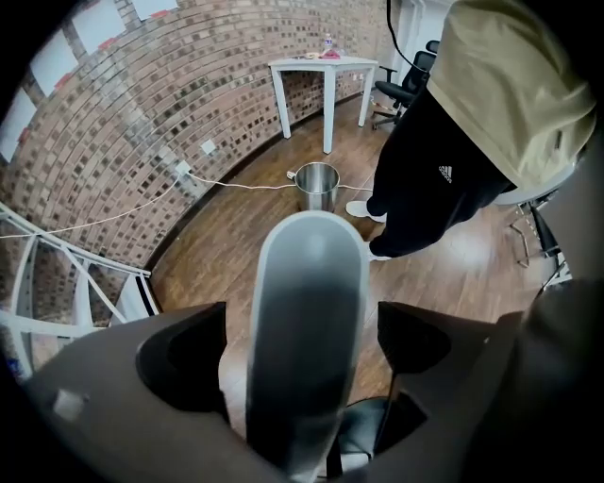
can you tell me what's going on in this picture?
it's a fisheye view from a gripper in a room with a wooden floor and a brick wall, with a metal bin on the floor and a person in dark pants standing nearby.

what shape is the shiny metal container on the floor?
it's a cylinder with an open round top.

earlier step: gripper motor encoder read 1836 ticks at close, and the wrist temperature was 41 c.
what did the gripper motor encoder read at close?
1836 ticks

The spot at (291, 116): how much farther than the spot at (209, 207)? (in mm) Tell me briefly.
I'd say 164 mm.

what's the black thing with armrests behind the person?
an office chair

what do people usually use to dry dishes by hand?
a dish towel

